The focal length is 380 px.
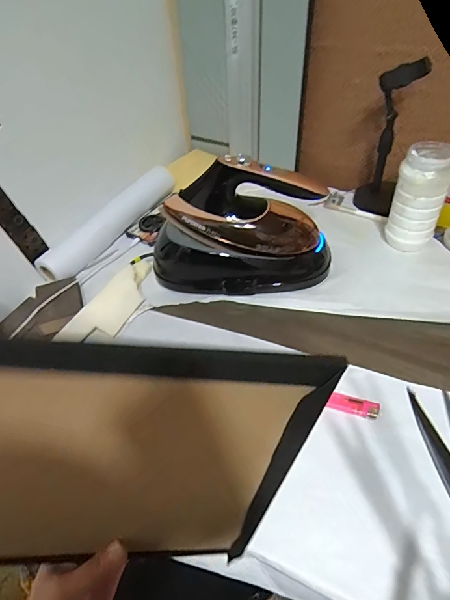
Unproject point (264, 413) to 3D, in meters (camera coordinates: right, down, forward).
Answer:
(0.024, 0.067, 0.225)

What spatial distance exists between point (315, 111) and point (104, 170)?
0.472 m

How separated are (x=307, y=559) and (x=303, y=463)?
0.091 m

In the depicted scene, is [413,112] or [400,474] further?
[413,112]

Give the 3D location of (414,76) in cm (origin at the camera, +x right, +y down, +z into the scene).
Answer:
(30.6, -36.0, 61.2)

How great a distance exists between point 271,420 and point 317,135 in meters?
0.756

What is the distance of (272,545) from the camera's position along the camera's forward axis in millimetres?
389

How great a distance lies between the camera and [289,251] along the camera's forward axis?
612 mm

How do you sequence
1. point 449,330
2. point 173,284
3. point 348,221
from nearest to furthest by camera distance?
point 449,330, point 173,284, point 348,221

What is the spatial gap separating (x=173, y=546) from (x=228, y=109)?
838 millimetres

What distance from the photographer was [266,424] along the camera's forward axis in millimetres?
232

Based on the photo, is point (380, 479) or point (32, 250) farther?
point (32, 250)

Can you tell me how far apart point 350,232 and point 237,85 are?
397 millimetres

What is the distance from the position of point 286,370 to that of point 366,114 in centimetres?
73.8

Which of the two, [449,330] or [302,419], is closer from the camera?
[302,419]

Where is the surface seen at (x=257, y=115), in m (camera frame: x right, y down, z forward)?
(0.071, -0.405, 0.832)

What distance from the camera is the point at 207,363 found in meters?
0.196

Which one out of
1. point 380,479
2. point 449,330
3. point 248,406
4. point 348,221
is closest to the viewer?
point 248,406

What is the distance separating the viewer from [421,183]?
588 millimetres

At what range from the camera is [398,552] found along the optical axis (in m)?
0.374

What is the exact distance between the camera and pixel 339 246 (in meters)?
0.712

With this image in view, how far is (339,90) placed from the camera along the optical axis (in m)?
0.746

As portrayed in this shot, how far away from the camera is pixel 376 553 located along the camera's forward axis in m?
0.377
